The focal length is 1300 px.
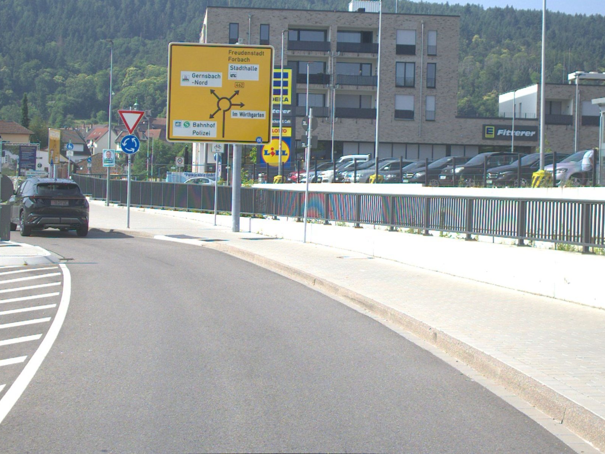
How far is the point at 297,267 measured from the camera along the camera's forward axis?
24251mm

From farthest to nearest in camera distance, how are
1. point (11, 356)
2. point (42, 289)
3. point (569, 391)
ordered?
point (42, 289)
point (11, 356)
point (569, 391)

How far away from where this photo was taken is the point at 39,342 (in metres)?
13.4

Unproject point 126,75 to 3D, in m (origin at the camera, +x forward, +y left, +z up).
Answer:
(39.64, 5.39, 4.61)

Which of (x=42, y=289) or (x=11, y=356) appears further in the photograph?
(x=42, y=289)

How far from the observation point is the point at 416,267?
23.9 metres

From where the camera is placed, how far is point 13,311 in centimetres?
1663

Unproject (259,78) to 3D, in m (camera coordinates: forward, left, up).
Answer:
(38.31, 1.27, 4.35)

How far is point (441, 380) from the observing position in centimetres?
1105

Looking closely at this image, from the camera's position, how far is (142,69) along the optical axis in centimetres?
3806

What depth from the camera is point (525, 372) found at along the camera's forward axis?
10728mm

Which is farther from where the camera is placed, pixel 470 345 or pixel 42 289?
pixel 42 289

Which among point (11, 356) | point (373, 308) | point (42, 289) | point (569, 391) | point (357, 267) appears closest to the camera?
point (569, 391)

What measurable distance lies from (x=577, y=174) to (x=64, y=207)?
17.3 meters

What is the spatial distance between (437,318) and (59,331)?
4.37 m

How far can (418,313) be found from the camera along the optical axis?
1572 centimetres

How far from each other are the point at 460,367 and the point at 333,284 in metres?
9.14

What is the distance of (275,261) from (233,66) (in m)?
13.1

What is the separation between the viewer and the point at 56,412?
9.09 m

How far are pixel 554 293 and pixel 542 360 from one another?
7.43m

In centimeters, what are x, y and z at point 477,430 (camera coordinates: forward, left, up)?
(857, -115, -133)

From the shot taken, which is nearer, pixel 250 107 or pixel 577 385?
pixel 577 385

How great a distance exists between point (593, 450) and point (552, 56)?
1385 inches
